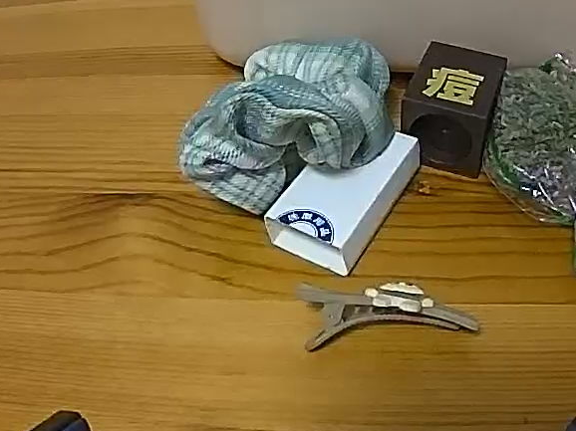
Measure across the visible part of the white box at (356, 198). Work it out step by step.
True span ≈ 3.4 cm
Edge pixels: (307, 166), (384, 217)
Span in pixels = √((384 − 307)² + (217 − 166)²) = 92 px
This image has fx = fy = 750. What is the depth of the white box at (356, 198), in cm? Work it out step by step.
Distance from the camera = focal length × true span ÷ span in pixels = 750 × 3.4 ÷ 92 = 27.7 cm
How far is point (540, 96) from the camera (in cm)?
26.8
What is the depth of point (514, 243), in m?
0.26
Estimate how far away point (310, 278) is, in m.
0.26
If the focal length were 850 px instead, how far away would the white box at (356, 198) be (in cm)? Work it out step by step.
Distance from the camera = focal length × true span ÷ span in pixels = 850 × 3.4 ÷ 92 = 31.4 cm
